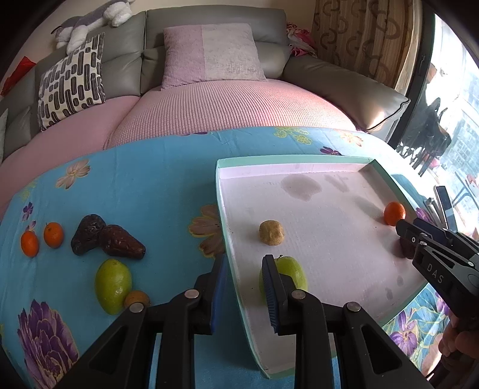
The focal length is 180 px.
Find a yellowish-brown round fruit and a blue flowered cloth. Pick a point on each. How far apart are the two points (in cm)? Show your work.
Yellowish-brown round fruit: pixel (271, 232), depth ≈ 16.8 cm
Blue flowered cloth: pixel (153, 188), depth ≈ 22.0 cm
Offset across the image ≈ 15.2 cm
Depth offset = 22.0 - 16.8 = 5.2 cm
Distance = √(offset across the image² + depth offset²) = √(15.2² + 5.2²) = 16.1 cm
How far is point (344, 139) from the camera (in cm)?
35.4
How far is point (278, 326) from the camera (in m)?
0.063
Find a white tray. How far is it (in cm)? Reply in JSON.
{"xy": [328, 201], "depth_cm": 22.7}
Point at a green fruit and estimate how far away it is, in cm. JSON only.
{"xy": [113, 276], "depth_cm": 12.2}
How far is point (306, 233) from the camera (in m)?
0.194
